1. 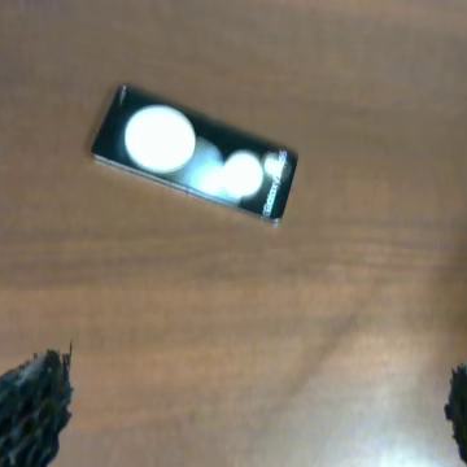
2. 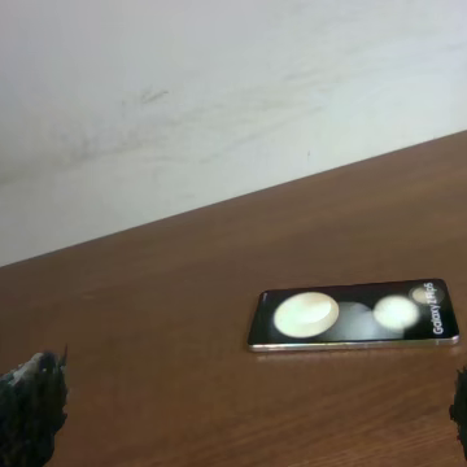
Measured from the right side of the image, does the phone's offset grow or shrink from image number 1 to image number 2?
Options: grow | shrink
shrink
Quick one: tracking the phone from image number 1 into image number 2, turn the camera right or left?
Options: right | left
right
